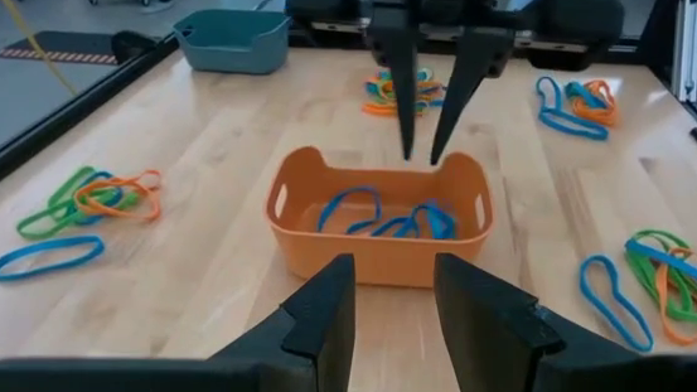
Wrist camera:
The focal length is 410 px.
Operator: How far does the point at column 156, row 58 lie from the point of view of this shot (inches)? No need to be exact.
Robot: 25
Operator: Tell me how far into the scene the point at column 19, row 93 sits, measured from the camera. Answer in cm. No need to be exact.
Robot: 252
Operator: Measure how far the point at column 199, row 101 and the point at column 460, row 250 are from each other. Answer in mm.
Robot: 411
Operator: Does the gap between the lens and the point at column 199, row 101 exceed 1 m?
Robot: nope
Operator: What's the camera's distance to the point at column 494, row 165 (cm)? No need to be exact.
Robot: 41
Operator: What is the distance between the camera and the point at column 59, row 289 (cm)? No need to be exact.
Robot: 30
